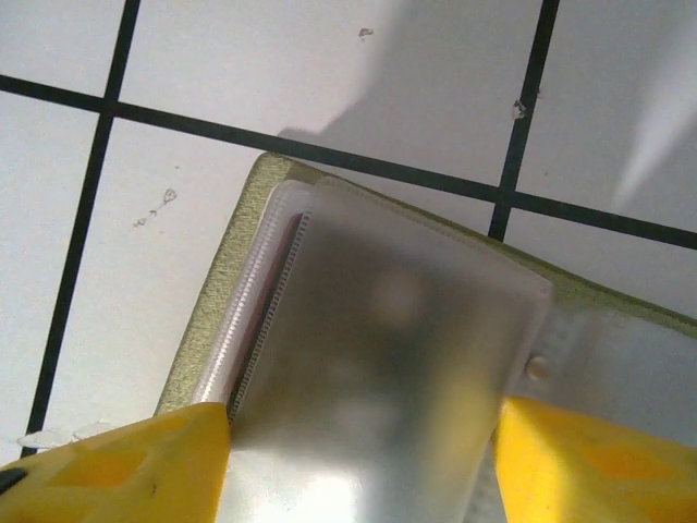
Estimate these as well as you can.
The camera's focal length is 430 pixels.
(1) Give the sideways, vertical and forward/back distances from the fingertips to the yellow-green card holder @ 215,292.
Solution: 3.5 cm left / 2.0 cm up / 2.3 cm forward
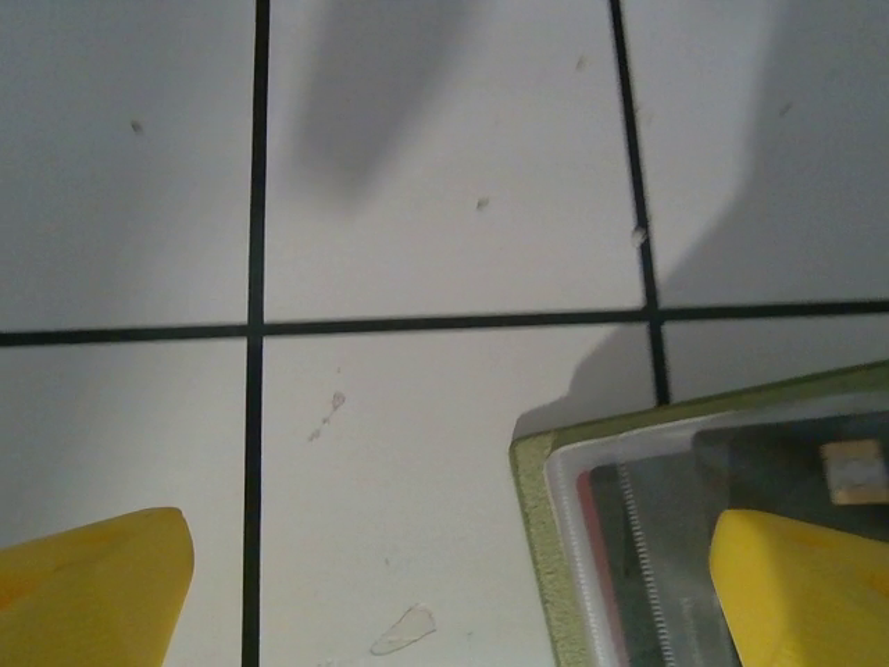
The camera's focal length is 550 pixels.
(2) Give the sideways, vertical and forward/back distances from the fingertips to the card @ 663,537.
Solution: 4.7 cm right / 2.0 cm down / 1.9 cm forward
